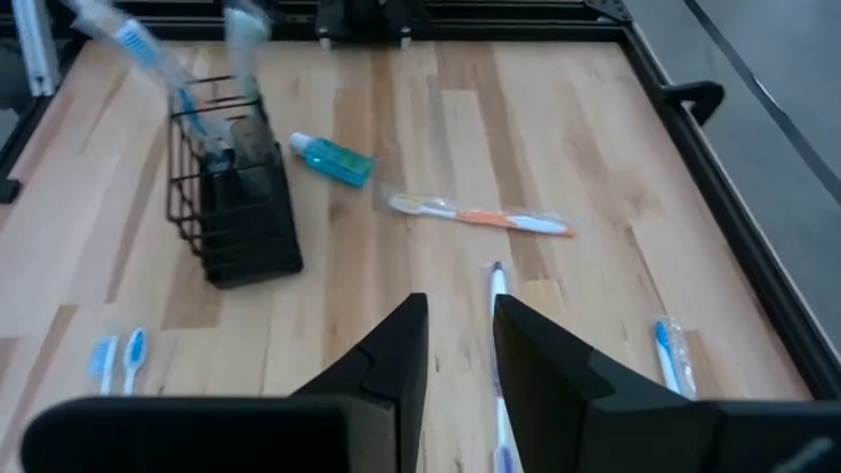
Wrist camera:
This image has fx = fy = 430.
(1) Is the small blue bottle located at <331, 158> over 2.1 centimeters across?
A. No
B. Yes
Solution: B.
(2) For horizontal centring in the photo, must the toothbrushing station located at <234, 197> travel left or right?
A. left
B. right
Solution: B.
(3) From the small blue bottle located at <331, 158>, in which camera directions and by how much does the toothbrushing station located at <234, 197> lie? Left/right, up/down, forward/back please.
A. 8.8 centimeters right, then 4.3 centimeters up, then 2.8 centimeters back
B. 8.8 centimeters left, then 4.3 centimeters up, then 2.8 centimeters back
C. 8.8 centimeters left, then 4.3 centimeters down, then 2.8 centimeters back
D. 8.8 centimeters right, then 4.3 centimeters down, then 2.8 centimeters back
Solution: C.
